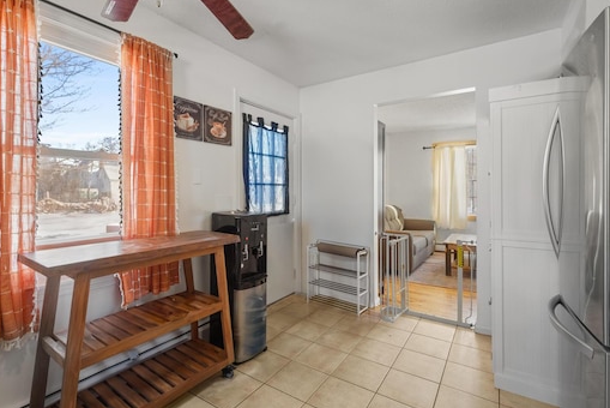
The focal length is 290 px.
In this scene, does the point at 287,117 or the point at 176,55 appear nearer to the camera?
the point at 176,55

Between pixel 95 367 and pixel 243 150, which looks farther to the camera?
pixel 243 150

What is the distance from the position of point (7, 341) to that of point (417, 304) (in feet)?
11.4

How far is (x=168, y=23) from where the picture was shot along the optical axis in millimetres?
2076

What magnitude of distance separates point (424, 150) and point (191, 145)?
5.52m

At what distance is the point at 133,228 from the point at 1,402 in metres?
1.02

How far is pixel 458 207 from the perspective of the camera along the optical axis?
6.16m

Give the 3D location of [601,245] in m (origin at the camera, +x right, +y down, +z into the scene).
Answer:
(1.06, 0.14, 1.12)

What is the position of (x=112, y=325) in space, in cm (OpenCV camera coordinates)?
(-110, 69, 165)

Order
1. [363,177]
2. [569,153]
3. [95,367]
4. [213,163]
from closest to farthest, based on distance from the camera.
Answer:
1. [569,153]
2. [95,367]
3. [213,163]
4. [363,177]

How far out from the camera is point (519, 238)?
6.36ft

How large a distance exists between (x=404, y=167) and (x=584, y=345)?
578 centimetres

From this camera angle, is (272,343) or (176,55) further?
(272,343)

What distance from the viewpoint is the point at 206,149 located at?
8.04 feet

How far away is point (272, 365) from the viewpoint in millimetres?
2248

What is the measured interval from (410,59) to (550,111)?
4.80 ft

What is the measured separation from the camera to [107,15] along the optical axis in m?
1.31

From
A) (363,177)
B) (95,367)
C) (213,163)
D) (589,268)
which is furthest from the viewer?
(363,177)

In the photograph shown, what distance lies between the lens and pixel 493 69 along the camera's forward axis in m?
2.60

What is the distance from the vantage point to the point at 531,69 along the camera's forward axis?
2.47m

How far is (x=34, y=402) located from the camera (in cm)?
150

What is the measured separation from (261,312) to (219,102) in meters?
1.84

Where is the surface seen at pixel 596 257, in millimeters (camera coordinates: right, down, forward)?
(1083, 193, 1162)
